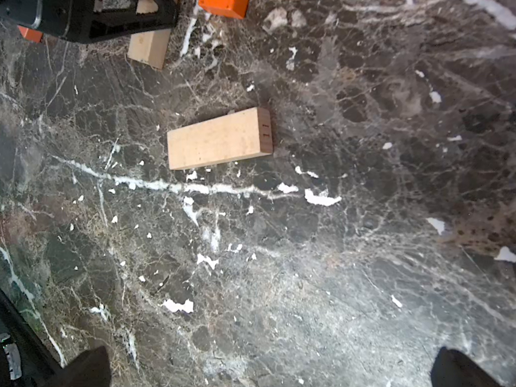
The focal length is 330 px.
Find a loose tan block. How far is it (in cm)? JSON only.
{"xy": [218, 138], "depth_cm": 20.3}
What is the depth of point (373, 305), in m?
0.168
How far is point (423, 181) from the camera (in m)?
0.156
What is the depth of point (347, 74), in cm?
17.5
